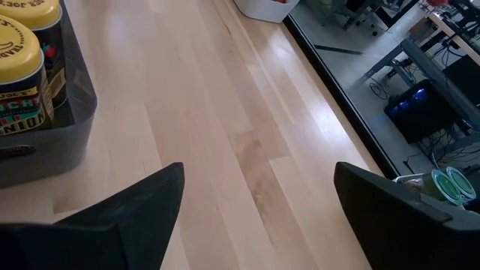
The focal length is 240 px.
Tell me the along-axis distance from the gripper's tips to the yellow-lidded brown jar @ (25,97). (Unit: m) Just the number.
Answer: 0.050
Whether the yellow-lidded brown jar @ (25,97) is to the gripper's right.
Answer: No.
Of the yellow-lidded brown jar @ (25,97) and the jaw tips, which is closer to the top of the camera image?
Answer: The yellow-lidded brown jar @ (25,97).
